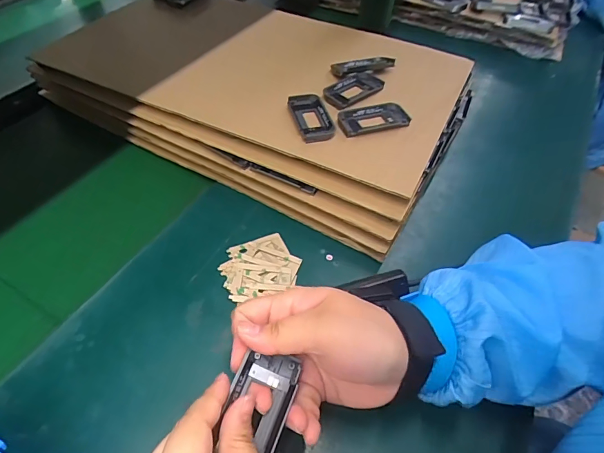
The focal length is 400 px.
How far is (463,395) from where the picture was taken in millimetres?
265

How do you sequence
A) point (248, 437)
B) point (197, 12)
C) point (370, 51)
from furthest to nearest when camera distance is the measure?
point (197, 12), point (370, 51), point (248, 437)

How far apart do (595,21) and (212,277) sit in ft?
2.706

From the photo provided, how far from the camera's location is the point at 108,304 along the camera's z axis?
0.341m

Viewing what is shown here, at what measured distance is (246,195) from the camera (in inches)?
17.30

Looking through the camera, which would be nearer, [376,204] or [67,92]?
[376,204]

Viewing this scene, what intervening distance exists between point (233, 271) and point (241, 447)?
6.85 inches

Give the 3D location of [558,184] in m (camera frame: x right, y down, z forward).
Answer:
(0.288, -0.048, 0.470)

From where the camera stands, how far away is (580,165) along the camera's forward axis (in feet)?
1.563

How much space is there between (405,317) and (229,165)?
0.832ft

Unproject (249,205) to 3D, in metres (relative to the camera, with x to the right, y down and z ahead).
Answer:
(-0.057, -0.023, 0.433)

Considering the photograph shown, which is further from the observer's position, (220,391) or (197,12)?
(197,12)

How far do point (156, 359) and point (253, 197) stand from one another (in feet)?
0.638

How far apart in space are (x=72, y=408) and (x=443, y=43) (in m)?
0.725

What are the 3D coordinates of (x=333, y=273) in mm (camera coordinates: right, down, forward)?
(30, 45, 387)

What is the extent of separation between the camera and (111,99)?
47.3 centimetres

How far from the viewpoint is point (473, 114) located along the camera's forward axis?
571 millimetres

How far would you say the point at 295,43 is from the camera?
0.581m

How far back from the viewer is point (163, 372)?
1.009ft

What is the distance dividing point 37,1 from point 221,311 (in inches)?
37.52

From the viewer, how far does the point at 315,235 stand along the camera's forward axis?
0.414 meters

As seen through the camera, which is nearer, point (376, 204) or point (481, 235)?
point (376, 204)

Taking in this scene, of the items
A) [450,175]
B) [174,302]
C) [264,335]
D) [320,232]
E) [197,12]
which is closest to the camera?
[264,335]
